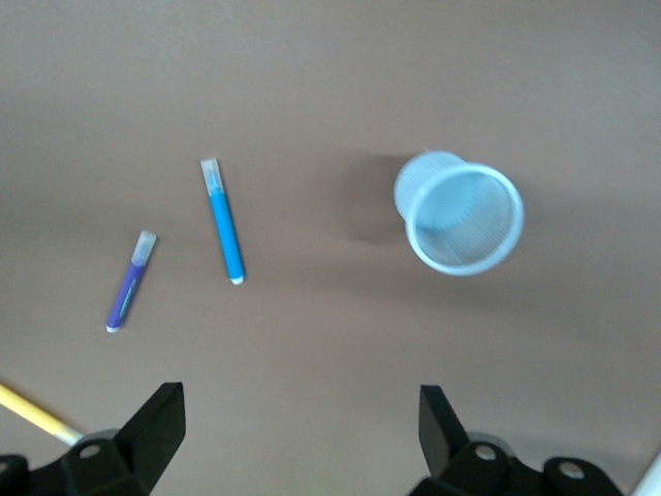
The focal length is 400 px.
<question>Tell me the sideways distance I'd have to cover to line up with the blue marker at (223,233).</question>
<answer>Left by 10 centimeters</answer>
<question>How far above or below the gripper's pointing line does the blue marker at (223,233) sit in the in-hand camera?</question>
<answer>Up by 5 centimeters</answer>
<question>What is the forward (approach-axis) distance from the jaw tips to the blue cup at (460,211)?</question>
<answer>25 centimeters</answer>
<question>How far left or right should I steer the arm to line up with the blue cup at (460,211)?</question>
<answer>Right by 14 centimeters</answer>
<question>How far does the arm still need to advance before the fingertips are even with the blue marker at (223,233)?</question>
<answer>26 centimeters</answer>
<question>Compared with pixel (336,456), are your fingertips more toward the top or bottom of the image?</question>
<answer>Top</answer>
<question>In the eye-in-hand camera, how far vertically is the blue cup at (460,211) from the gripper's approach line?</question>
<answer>Up by 7 centimeters</answer>
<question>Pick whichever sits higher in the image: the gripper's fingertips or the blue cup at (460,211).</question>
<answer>The blue cup at (460,211)</answer>
